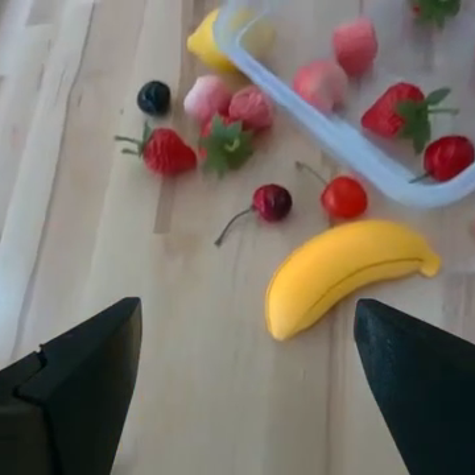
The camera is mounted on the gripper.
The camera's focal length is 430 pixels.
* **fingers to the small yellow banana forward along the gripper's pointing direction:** 10.1 cm
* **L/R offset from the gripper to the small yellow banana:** Right: 5.8 cm
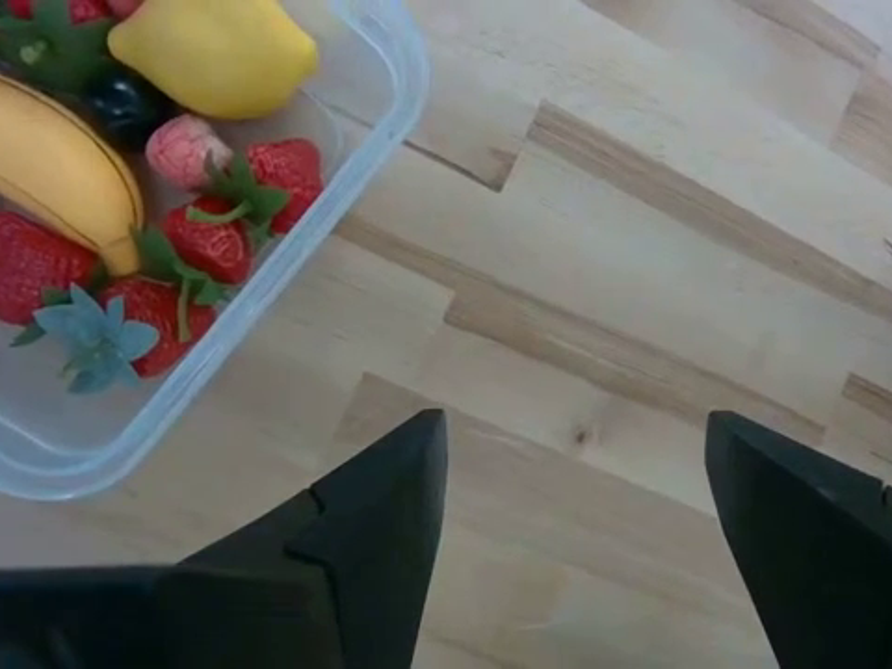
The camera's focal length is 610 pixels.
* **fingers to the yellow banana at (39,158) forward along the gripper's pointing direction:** 9.4 cm
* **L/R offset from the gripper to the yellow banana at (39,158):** Left: 16.3 cm
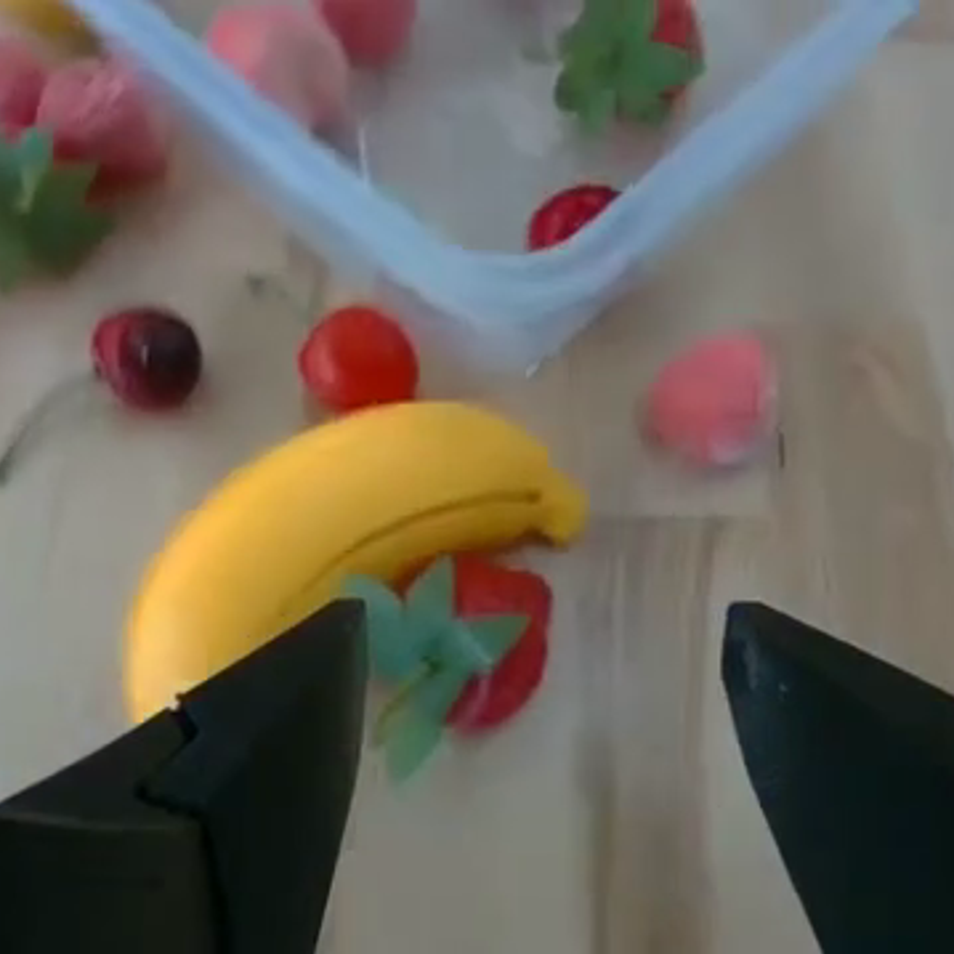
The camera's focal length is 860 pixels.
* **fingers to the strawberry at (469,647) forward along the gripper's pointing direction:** 3.4 cm
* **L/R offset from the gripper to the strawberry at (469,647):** Left: 1.0 cm
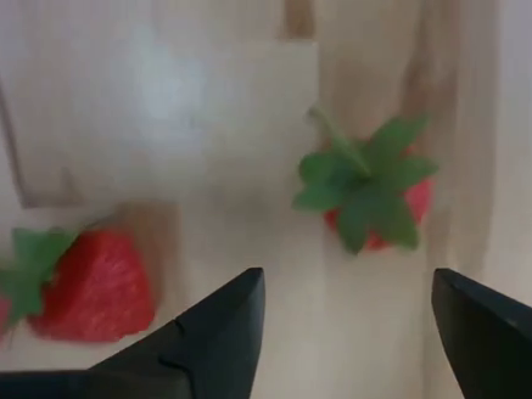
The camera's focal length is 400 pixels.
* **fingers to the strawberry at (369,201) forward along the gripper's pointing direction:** 2.5 cm
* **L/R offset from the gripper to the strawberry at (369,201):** Right: 0.4 cm
